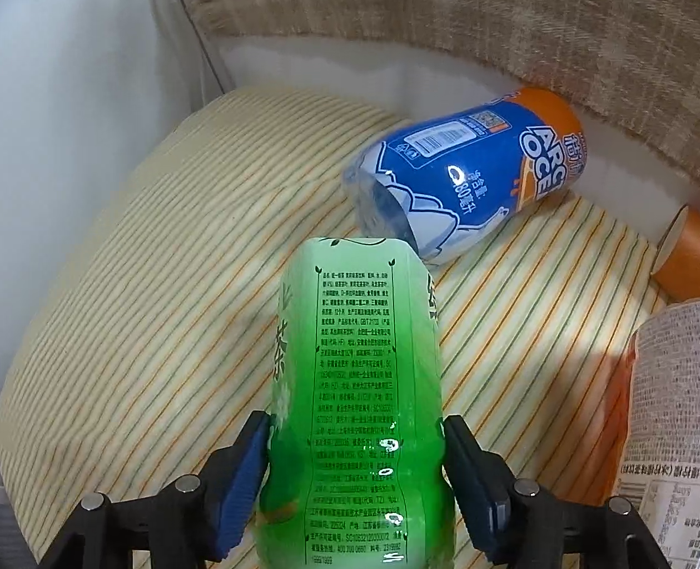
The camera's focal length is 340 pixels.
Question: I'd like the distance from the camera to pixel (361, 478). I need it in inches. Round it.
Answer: 3

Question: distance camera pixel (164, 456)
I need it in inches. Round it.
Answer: 5

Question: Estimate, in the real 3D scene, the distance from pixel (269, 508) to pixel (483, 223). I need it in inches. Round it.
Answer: 5

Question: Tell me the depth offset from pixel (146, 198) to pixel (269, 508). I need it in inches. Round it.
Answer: -6

